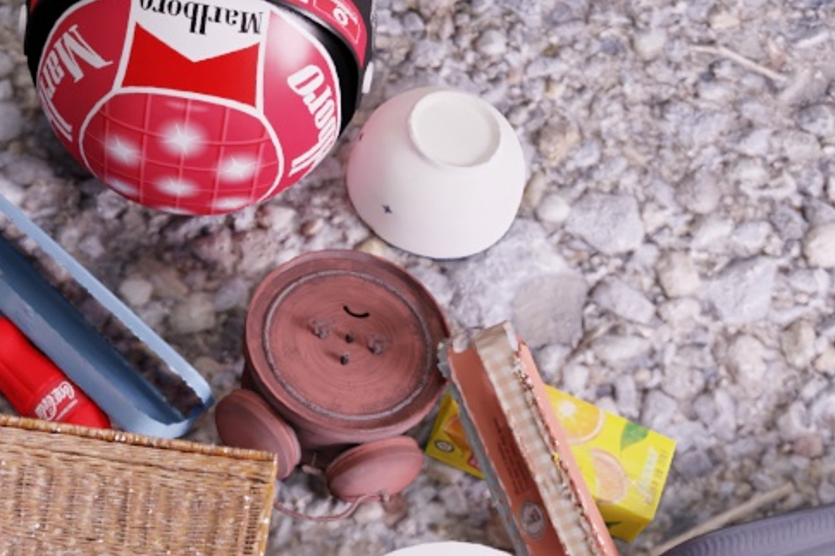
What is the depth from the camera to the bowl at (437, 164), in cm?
99.1
